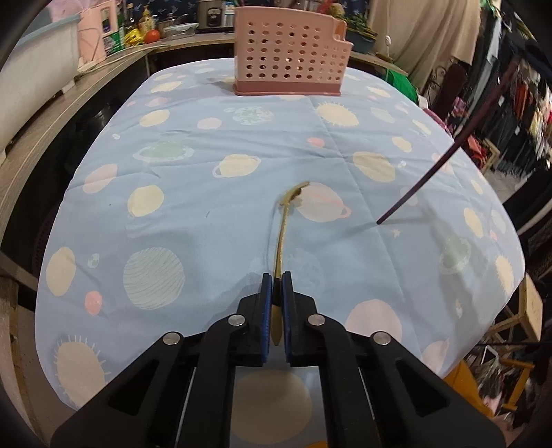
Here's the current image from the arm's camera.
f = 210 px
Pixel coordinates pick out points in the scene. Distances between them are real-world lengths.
Going straight from the spot at pixel (246, 161) to the spot at pixel (345, 139) covers 0.13 m.
Measured point to point, the spot at pixel (159, 129) and the spot at pixel (366, 293) are 0.28 m apart.
In this image, the depth of the spot at pixel (172, 196) is roughly 0.16 m.
Looking through the camera, the spot at pixel (233, 257) is about 0.14 m away.
The camera is separated from the spot at pixel (246, 161) by 0.19 m.
